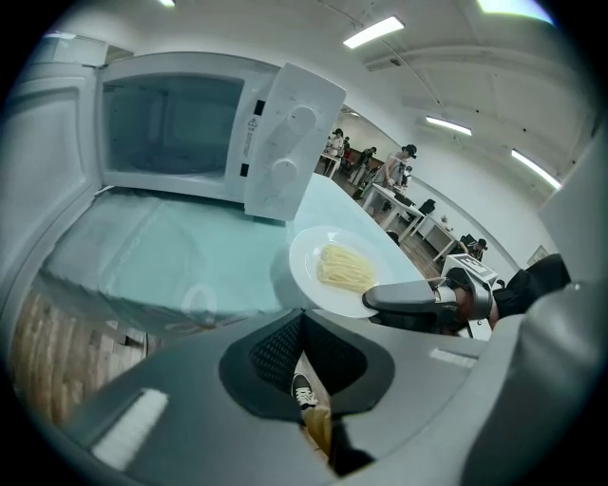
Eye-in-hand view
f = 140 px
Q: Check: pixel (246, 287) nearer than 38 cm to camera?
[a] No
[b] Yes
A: b
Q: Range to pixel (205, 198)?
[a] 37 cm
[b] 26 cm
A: b
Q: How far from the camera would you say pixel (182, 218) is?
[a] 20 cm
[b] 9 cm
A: a
